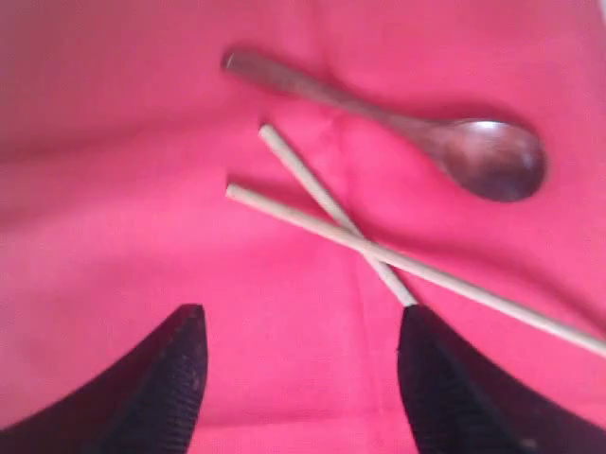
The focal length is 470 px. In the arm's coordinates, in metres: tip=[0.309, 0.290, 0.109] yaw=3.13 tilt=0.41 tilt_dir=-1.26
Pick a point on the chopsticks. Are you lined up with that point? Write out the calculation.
Chopsticks: at (364, 247)
Where the gripper would land: (331, 282)
Error right in the image ≈ 0.016 m
Error up in the image ≈ 0.019 m
Image right, in the arm's axes = (cos(yaw), sin(yaw)) = (cos(3.13), sin(3.13)) = (-1.000, 0.012)
Image up, in the arm's axes = (-sin(yaw), cos(yaw)) = (-0.012, -1.000)
Move = error right × image right + error up × image up = 0.016 × (-1.000, 0.012) + 0.019 × (-0.012, -1.000) = (-0.016, -0.019) m
Target = tip + move = (0.309, 0.290) + (-0.016, -0.019) = (0.293, 0.271) m
Distance to move = √((-0.016)² + (-0.019)²) = 0.025 m
Lined up (within 0.02 m)? 0.025 ≥ 0.02, so no
